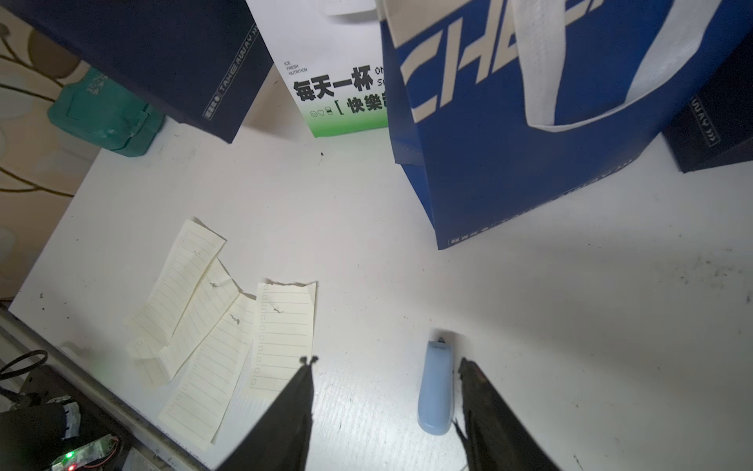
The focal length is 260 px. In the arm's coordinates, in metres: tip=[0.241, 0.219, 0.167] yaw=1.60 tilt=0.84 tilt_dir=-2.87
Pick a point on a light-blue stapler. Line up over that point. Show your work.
Light-blue stapler: pixel (435, 387)
Going straight down, the gripper lands at: (426, 354)
Gap right in the picture ≈ 0.007 m
Gap up in the picture ≈ -0.021 m
Picture right, in the arm's axes = (cos(yaw), sin(yaw)) = (cos(1.60), sin(1.60)) = (-0.029, 1.000)
Picture up, in the arm's axes = (-sin(yaw), cos(yaw)) = (-1.000, -0.029)
Move = gap right * picture right + gap up * picture up = 0.007 * (-0.029, 1.000) + (-0.021) * (-1.000, -0.029) = (0.021, 0.008) m
New position = tip + move = (0.241, 0.219) + (0.021, 0.008) = (0.262, 0.227) m
Length of the move = sqrt(0.021^2 + 0.008^2) = 0.022 m
Lined up before the move (within 0.02 m)? 0.022 >= 0.02, so no
